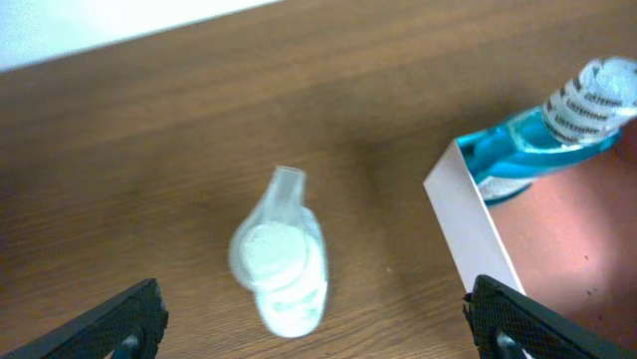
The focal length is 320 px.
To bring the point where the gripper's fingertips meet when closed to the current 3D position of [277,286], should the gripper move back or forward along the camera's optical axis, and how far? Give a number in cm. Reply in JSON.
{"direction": "forward", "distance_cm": 4.3}

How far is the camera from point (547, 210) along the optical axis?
0.983 feet

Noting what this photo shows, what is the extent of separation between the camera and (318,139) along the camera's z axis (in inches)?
13.59

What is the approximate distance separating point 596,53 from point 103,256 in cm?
57.0

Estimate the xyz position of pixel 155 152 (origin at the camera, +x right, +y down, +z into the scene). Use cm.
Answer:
(-18.0, -3.1, 35.5)

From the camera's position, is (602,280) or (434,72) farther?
(434,72)

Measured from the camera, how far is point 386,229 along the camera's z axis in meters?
0.306

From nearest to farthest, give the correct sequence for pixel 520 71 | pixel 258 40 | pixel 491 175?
pixel 491 175 → pixel 520 71 → pixel 258 40

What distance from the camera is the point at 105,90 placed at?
391 mm

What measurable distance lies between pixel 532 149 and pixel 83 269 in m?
0.391

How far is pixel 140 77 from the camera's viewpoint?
0.393 m

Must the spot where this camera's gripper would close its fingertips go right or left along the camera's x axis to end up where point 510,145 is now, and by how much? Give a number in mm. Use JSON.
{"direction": "right", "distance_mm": 112}

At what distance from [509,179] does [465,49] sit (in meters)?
0.225

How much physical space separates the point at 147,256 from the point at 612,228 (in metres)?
0.435

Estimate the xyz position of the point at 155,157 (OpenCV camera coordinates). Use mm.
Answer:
(-179, -25, 352)

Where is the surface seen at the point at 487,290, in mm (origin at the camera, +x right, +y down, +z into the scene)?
(45, 30, 86)

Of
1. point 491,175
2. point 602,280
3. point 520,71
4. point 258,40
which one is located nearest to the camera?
point 491,175

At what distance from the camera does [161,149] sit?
1.166ft

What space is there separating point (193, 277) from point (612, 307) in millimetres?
366

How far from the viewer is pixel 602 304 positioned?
10.60 inches

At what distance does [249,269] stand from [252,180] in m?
0.202

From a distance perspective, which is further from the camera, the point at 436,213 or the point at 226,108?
the point at 226,108

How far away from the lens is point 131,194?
338mm

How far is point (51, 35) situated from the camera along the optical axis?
391 millimetres

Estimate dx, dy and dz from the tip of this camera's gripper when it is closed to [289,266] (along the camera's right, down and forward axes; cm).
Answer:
(-1.2, 0.3, 4.4)

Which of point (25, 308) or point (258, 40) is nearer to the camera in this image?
point (25, 308)

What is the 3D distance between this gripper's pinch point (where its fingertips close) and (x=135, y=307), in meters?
0.048
